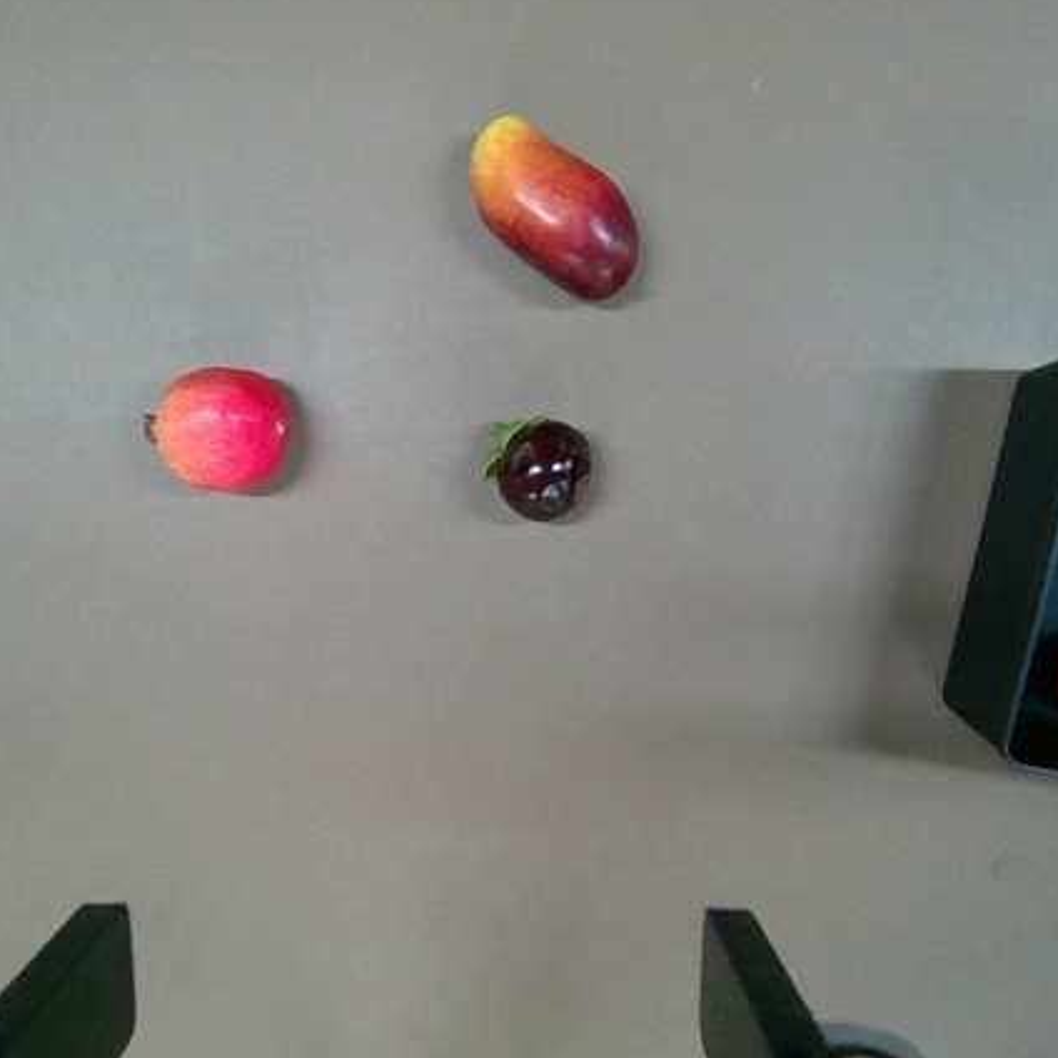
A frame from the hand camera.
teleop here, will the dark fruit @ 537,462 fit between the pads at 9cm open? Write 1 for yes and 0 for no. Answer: 1
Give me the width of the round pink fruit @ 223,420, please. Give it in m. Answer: 0.084
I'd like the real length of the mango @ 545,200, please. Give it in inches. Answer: 4.5
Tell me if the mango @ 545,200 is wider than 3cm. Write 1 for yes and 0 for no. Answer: 1
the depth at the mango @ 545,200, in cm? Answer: 54.8
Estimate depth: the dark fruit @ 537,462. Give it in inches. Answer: 22.5
